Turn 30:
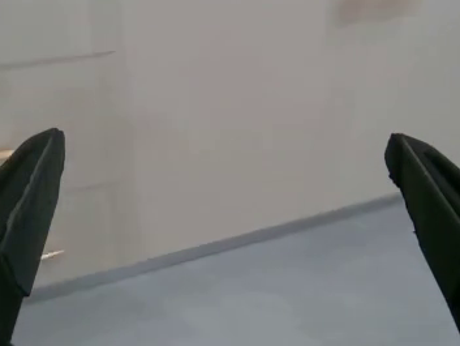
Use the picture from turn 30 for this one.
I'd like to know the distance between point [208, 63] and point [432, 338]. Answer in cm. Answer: 69.3 cm.
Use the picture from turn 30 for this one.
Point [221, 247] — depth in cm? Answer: 98.8 cm.
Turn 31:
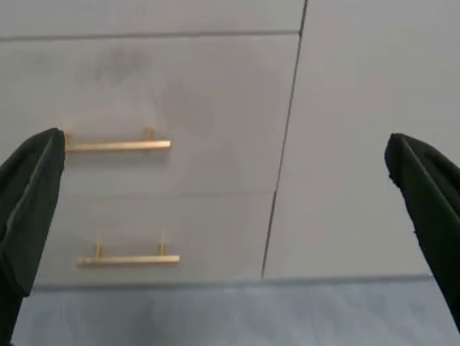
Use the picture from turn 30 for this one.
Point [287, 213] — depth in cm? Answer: 99.6 cm.
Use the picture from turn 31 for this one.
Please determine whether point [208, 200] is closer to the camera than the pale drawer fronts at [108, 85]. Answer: Nope.
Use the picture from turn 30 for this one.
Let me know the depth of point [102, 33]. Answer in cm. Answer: 53.7 cm.
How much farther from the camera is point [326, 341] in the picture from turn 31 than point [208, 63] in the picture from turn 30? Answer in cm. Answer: 10.2 cm.
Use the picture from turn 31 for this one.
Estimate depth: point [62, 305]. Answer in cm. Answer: 76.9 cm.
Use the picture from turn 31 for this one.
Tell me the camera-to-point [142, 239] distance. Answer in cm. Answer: 63.6 cm.
